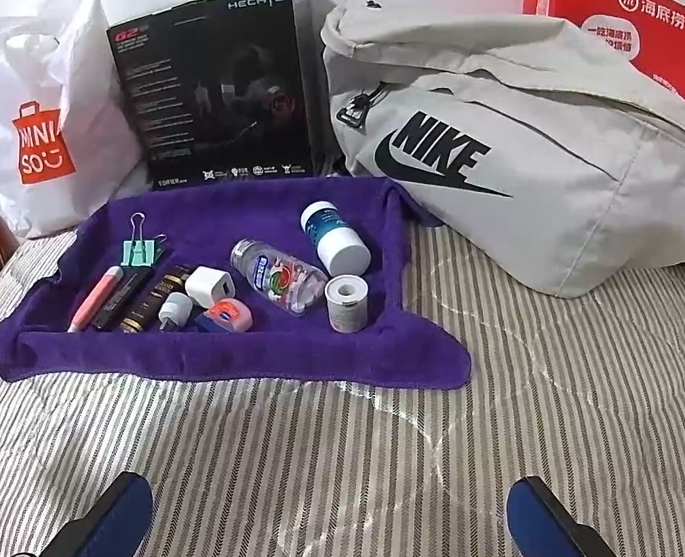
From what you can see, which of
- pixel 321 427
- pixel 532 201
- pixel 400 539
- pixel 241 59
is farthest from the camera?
pixel 241 59

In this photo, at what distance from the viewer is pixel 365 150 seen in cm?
40.7

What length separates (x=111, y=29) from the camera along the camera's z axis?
1.163 ft

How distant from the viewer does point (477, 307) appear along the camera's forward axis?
1.035 feet

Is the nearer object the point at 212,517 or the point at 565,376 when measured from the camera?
the point at 212,517

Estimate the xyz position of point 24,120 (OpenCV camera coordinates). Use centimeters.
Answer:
(-35.7, -20.5, 35.5)

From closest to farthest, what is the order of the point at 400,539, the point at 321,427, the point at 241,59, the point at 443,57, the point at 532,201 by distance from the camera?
the point at 400,539 < the point at 321,427 < the point at 532,201 < the point at 443,57 < the point at 241,59

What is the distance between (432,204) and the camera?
0.36 m

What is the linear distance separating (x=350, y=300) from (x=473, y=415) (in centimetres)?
11.0

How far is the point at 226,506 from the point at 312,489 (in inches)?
2.08

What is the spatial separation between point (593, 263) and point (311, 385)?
9.08 inches

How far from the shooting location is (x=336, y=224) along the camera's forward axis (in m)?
0.34

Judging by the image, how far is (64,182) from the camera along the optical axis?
41.2 cm

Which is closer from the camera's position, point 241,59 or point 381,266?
point 381,266

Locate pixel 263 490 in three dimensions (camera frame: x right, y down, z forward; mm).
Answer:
(-46, 122, 217)

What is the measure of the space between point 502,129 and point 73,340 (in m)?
0.36

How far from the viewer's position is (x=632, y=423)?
0.741 ft

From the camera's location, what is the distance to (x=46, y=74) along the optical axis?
1.143 feet

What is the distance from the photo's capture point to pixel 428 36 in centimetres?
31.6

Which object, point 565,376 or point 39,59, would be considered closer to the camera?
point 565,376

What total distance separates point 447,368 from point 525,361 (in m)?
0.06

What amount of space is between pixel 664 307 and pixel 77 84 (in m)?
0.63

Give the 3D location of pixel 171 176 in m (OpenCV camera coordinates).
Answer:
(-0.212, -0.135, 0.487)
